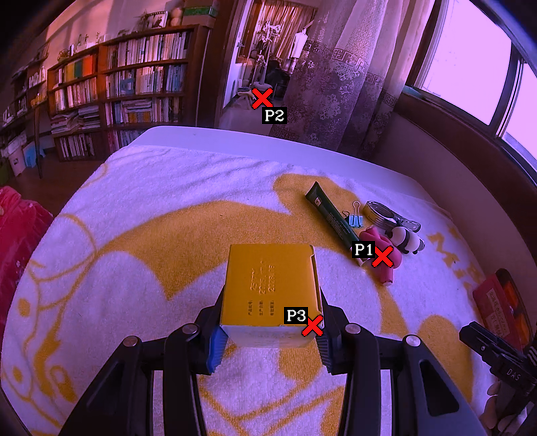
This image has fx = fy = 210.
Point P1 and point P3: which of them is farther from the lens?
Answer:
point P1
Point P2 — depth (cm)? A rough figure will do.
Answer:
328 cm
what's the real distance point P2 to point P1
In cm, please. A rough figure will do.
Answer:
405 cm
